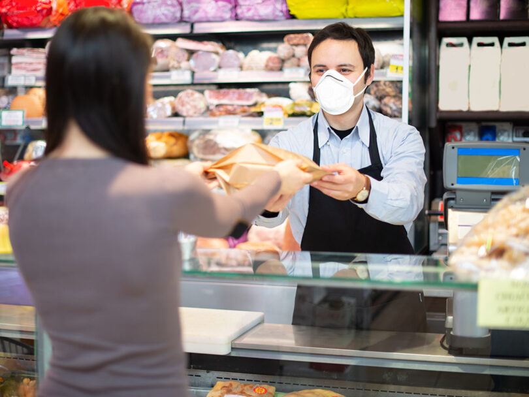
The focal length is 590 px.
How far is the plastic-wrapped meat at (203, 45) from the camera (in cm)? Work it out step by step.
Opposite edges: (175, 43), (224, 49)
Physical size ≈ 34.4 cm
Size in pixels = √((224 - 175)² + (49 - 43)²) = 49 px
Distance = focal length × physical size / size in pixels = 590 × 34.4 / 49 = 414.2 cm
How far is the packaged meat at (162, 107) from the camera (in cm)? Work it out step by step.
Opposite edges: (147, 110), (174, 110)
Physical size ≈ 19.2 cm
Size in pixels = 174 - 147 = 27 px
Distance = focal length × physical size / size in pixels = 590 × 19.2 / 27 = 419.6 cm
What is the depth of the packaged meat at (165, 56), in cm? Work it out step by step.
Opposite edges: (164, 38), (164, 70)
Physical size ≈ 22.3 cm
Size in pixels = 70 - 38 = 32 px
Distance = focal length × physical size / size in pixels = 590 × 22.3 / 32 = 411.2 cm
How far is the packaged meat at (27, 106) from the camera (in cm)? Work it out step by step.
Opposite edges: (9, 106), (44, 106)
Physical size ≈ 24.7 cm
Size in pixels = 44 - 9 = 35 px
Distance = focal length × physical size / size in pixels = 590 × 24.7 / 35 = 416.4 cm
